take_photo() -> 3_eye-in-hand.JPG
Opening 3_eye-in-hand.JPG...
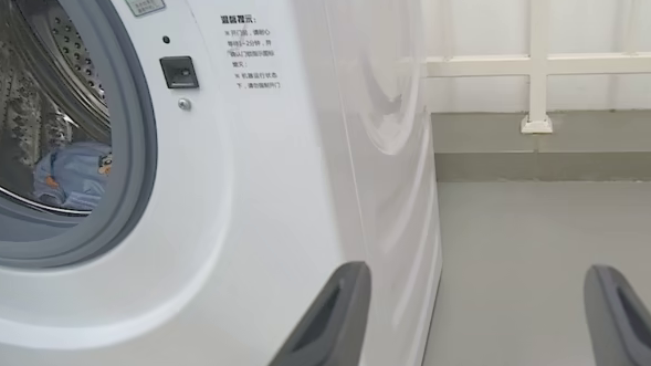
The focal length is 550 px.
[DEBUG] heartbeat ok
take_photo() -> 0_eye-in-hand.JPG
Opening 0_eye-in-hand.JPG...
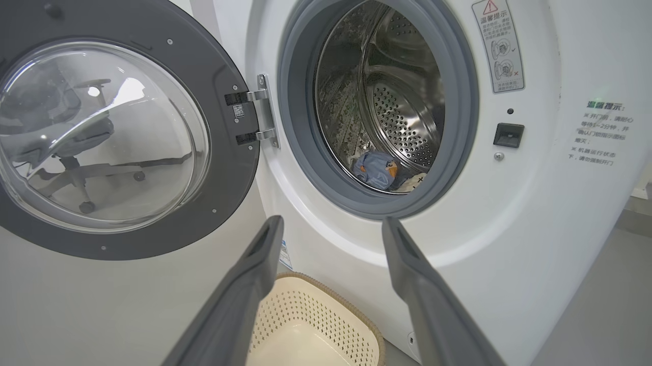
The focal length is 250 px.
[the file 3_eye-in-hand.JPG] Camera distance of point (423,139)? Approx. 678 mm.
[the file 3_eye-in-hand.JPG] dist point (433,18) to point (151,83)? Approx. 797 mm.
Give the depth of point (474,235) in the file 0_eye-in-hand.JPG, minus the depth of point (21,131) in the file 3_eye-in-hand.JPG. -421 mm.
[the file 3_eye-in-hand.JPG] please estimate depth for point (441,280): Approx. 831 mm.
